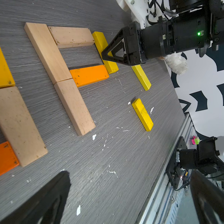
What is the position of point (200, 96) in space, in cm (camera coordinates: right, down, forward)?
(46.0, -7.4, 59.5)

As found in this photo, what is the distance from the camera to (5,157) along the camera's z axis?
0.499 ft

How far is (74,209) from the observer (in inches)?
7.84

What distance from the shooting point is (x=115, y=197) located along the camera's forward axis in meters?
0.25

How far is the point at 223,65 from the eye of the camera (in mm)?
493

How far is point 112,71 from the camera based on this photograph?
29.5 cm

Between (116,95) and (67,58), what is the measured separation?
129 millimetres

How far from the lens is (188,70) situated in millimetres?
588

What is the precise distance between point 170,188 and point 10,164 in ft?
1.33

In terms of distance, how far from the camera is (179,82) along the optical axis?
2.076 ft

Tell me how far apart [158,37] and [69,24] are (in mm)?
182

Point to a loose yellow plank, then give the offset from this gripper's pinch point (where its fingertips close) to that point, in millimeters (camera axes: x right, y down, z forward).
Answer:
[141,77], offset (85, -149, 287)

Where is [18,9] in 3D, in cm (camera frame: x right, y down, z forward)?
(-14.2, -14.8, 20.7)

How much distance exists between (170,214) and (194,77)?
556 millimetres

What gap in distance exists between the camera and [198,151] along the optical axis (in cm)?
37.7

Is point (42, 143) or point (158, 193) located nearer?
point (42, 143)

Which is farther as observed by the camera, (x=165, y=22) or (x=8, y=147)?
(x=165, y=22)

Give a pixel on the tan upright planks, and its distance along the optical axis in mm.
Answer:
[59,77], 210 mm

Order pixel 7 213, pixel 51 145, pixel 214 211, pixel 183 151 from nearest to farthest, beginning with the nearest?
1. pixel 214 211
2. pixel 7 213
3. pixel 51 145
4. pixel 183 151
